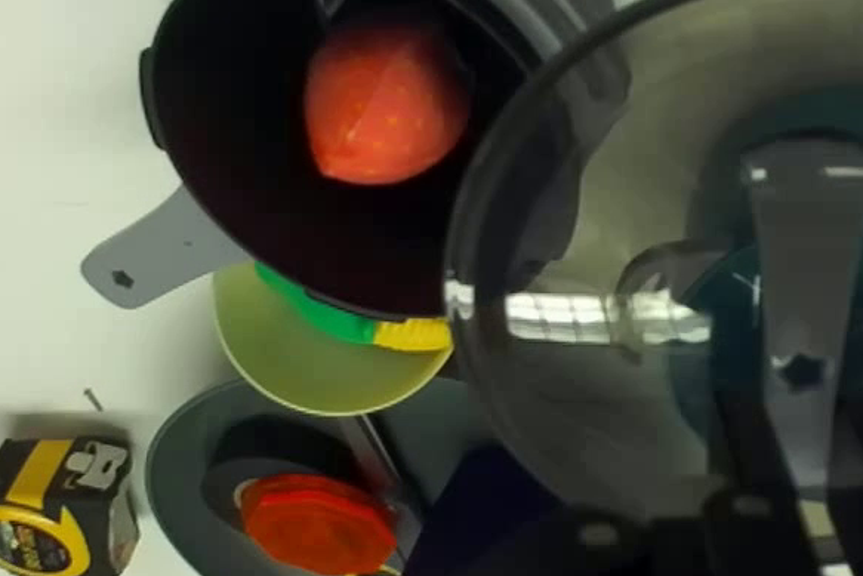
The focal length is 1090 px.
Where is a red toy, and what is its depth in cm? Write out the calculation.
Pixel: (381, 99)
Edge pixels: (382, 9), (392, 185)
Apparent size = √((392 - 382)² + (185 - 9)²) = 176 px
Physical size ≈ 5.0 cm
Depth = focal length · physical size / apparent size = 1090 · 5.0 / 176 = 31.0 cm
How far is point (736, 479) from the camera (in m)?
0.141
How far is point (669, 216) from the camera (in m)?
0.169
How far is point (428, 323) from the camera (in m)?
0.333
